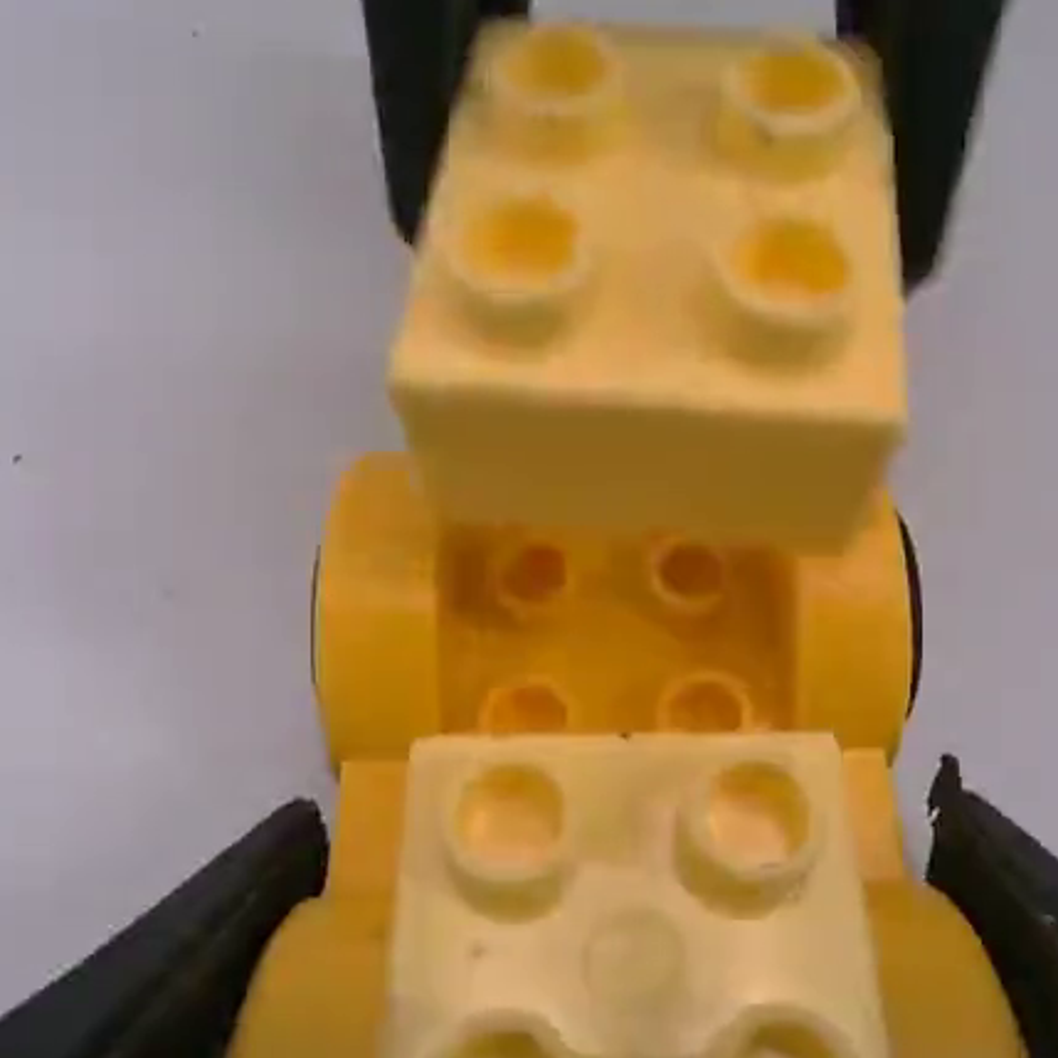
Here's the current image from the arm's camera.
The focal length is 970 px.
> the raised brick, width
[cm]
3.3 cm
